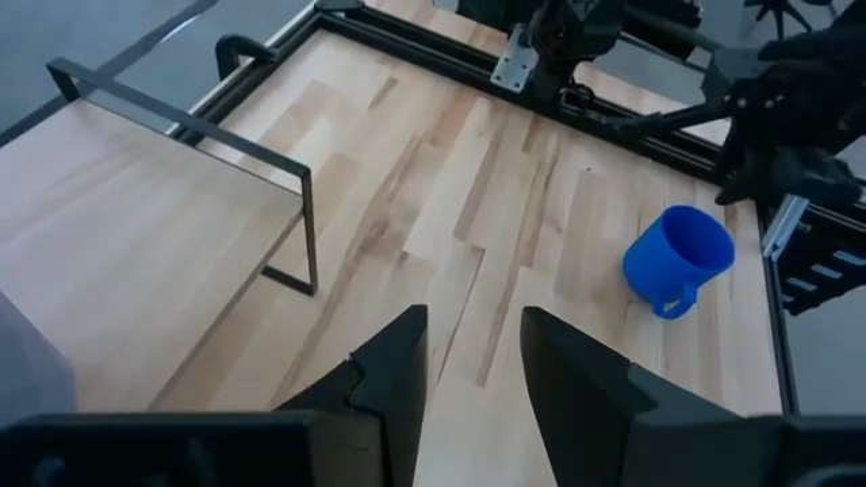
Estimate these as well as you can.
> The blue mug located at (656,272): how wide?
about 7.9 centimeters
